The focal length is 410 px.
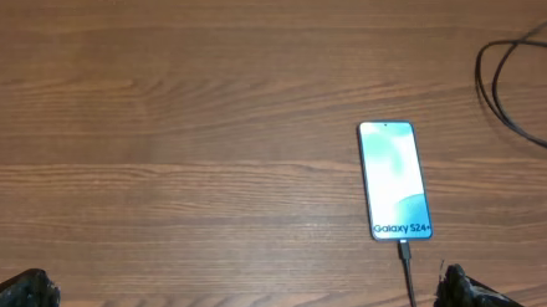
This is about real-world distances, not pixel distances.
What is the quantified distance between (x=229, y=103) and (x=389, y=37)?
0.27m

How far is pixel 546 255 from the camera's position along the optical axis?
0.52m

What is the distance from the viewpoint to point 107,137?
0.51 metres

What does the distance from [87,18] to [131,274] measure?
373mm

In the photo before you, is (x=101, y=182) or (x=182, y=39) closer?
(x=101, y=182)

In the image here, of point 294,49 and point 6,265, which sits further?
point 294,49

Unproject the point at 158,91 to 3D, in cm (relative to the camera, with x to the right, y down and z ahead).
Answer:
(-15.7, -8.5, 54.3)

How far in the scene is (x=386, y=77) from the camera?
1.949 ft

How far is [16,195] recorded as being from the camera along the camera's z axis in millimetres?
471

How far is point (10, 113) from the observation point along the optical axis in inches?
19.96

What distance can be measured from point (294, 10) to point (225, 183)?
295 mm

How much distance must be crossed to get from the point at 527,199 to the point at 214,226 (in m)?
0.41

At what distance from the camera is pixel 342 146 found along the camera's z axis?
54.6 cm

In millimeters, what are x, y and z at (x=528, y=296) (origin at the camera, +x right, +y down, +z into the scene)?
(308, 173, 503)

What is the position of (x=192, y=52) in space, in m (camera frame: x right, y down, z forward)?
(-0.117, -0.144, 0.572)

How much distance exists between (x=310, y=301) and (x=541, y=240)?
0.31 meters

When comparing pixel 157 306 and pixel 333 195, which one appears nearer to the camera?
pixel 157 306

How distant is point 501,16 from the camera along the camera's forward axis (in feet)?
2.17

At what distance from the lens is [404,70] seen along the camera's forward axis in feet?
1.98

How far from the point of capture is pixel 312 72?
0.58 metres

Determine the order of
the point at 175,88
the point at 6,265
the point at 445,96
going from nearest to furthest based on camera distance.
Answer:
the point at 6,265, the point at 175,88, the point at 445,96

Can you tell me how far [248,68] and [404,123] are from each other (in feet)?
0.75

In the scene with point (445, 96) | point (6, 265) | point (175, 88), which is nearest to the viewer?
point (6, 265)
